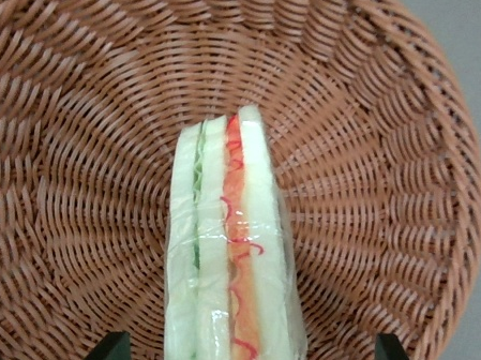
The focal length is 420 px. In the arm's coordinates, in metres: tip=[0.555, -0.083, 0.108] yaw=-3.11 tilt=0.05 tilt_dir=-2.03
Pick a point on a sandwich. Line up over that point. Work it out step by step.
Sandwich: pixel (227, 286)
Going straight down, the gripper lands at: (255, 340)
Error right in the picture ≈ -0.010 m
Error up in the picture ≈ 0.021 m
Picture right, in the arm's axes = (cos(yaw), sin(yaw)) = (cos(-3.11), sin(-3.11)) = (-1.000, -0.032)
Picture up, in the arm's axes = (-sin(yaw), cos(yaw)) = (0.032, -1.000)
Move = error right · picture right + error up · picture up = -0.010 · (-1.000, -0.032) + 0.021 · (0.032, -1.000) = (0.011, -0.021) m
Target = tip + move = (0.555, -0.083) + (0.011, -0.021) = (0.566, -0.104) m
Distance to move = √(0.011² + (-0.021)²) = 0.024 m
Lined up to begin with (within 0.02 m)? 0.024 ≥ 0.02, so no
